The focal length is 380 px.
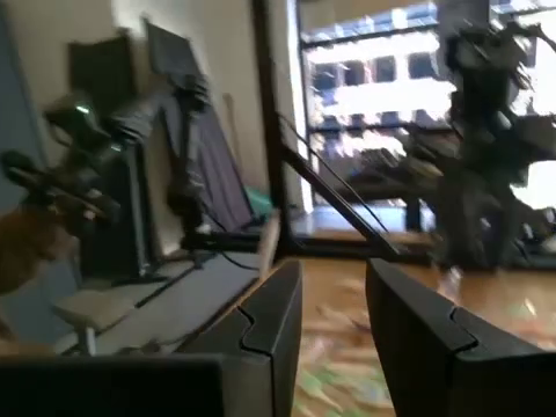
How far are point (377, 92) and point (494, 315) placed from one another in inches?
137.83

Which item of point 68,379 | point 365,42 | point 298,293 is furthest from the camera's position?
point 365,42

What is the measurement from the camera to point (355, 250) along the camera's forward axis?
0.758 metres

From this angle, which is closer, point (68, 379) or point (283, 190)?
point (68, 379)

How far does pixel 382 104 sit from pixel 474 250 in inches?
130.29

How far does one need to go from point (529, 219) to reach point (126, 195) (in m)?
2.887

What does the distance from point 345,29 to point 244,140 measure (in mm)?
1464

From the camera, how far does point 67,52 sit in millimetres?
2678

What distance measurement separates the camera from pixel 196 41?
3526 millimetres

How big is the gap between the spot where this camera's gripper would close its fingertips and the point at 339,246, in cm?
69.8

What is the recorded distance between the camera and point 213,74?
3.649 metres

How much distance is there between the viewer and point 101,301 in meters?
0.806

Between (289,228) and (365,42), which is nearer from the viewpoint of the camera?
(289,228)

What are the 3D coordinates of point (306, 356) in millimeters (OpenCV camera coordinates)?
(37, 186, 471)

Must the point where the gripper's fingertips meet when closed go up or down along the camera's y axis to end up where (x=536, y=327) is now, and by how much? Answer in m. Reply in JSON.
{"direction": "down", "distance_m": 0.134}

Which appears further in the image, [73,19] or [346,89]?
[346,89]

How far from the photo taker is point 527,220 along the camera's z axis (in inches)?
13.69

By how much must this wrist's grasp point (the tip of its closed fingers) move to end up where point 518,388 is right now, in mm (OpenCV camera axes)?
(10, 2, -67)

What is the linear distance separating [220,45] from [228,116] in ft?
2.141

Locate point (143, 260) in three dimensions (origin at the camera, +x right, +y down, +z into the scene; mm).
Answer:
(-1050, 404, 3016)

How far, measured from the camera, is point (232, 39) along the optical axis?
3567mm

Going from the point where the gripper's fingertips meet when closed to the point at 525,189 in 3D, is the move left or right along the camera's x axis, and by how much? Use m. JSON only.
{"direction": "right", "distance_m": 0.227}

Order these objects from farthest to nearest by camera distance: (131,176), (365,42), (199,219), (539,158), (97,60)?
(365,42), (131,176), (97,60), (199,219), (539,158)

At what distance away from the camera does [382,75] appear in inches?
142.49

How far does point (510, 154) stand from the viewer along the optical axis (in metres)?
0.354

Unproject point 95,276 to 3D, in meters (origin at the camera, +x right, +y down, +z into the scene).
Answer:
(-1.443, 0.539, 3.080)

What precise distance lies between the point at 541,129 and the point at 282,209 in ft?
1.710
